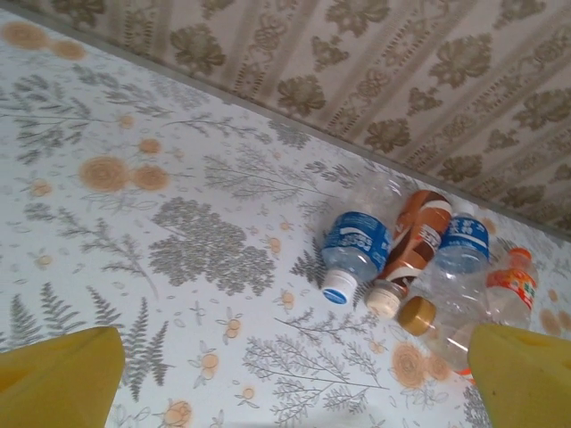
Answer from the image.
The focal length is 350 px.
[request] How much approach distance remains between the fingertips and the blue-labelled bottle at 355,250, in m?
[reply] about 0.220 meters
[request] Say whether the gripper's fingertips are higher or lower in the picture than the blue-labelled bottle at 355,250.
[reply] lower
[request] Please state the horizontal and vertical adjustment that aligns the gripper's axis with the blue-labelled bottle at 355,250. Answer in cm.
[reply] 6.2 centimeters right and 10.7 centimeters down
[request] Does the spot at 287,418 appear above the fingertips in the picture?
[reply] no
